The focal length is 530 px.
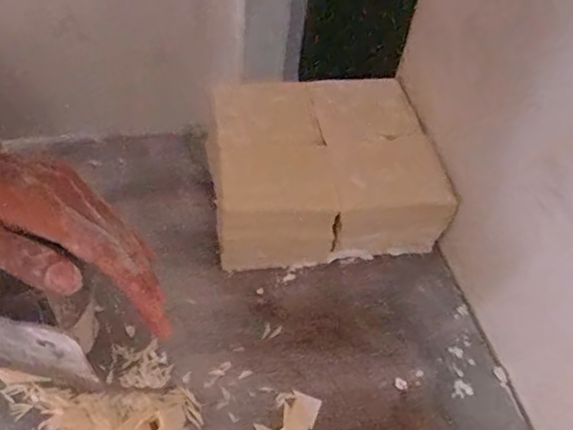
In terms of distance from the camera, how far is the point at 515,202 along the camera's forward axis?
402mm

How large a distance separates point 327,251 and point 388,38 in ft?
0.68

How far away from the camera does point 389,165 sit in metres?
0.44

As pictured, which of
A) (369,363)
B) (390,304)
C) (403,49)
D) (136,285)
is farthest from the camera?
(403,49)

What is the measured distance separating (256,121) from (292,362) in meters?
0.20

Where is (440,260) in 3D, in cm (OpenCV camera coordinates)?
(11.6, 3.9, 44.0)

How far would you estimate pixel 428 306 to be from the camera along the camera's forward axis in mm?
408

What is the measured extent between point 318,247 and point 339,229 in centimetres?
2.2

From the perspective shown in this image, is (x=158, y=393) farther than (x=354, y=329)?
No

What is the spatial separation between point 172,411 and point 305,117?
26.6 cm

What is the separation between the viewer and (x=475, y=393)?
0.36 metres

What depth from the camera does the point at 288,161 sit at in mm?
431

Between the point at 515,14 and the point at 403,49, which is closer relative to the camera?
the point at 515,14

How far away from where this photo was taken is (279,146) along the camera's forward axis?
0.44 m

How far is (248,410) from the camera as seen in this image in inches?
13.01

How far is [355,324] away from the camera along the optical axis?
1.288 ft

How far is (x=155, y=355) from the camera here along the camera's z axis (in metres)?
0.35

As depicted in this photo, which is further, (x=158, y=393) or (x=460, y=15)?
(x=460, y=15)

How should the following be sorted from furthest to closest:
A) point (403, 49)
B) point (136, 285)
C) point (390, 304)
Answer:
point (403, 49), point (390, 304), point (136, 285)

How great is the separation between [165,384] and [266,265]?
0.13 m

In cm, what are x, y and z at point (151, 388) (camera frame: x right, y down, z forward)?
(-8.9, 11.5, 33.2)

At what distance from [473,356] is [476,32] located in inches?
8.77

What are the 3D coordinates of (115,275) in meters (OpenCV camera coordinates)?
(-0.091, 0.032, 0.272)
